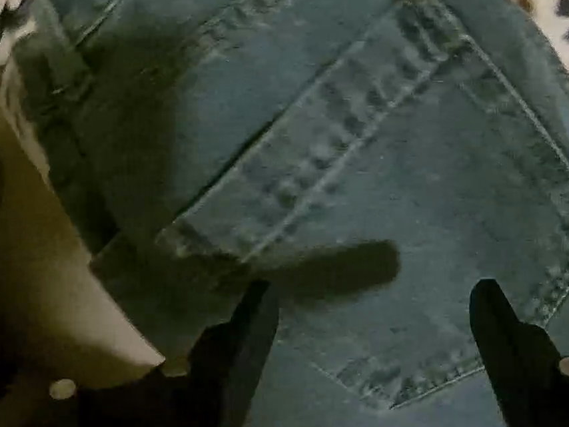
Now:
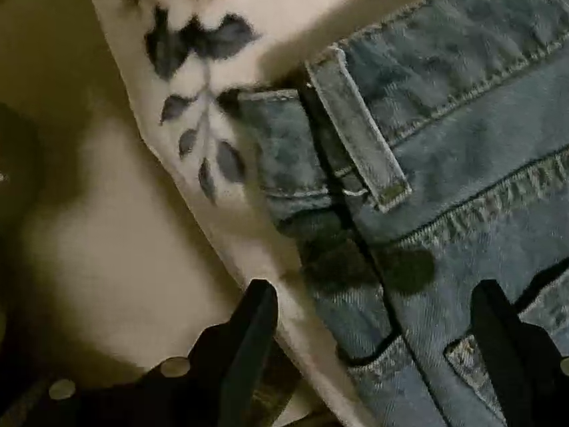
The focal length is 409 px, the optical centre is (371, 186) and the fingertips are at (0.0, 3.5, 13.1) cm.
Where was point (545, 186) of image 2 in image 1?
[220, 42]
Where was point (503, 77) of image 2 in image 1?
out of view
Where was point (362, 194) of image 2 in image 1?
[61, 92]
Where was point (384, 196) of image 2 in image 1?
[72, 88]
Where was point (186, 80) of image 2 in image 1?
[2, 51]
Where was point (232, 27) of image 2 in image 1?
[26, 2]
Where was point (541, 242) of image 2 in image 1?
[234, 108]
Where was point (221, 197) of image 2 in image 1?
[26, 138]
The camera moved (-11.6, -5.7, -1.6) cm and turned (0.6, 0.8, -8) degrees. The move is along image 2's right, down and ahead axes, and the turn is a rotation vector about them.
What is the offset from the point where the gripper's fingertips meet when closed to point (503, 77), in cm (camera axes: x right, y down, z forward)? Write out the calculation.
Same point in image 1: out of view, so can't triangulate
Depth ≈ 13.7 cm
Right of the camera ≈ 4.7 cm
Down from the camera ≈ -3.9 cm
From the fingertips = (right, down, depth) - fingertips = (4.7, -3.9, 13.7) - (0.0, 3.5, 13.1) = (4.7, -7.4, 0.6) cm
Between the fingers? no
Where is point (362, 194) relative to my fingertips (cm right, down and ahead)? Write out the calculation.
Same point in image 1: (61, 92)
Lens distortion: too large to triangulate
Depth ≈ 14.3 cm
Right of the camera = (x - centre x) × depth / focal length = (362 - 371) × 14.3 / 409 = -0.3 cm
Down from the camera = (y - centre y) × depth / focal length = (194 - 186) × 14.3 / 409 = 0.3 cm
From the fingertips = (right, down, depth) - fingertips = (-0.3, 0.3, 14.3) - (0.0, 3.5, 13.1) = (-0.3, -3.2, 1.2) cm
Between the fingers? no
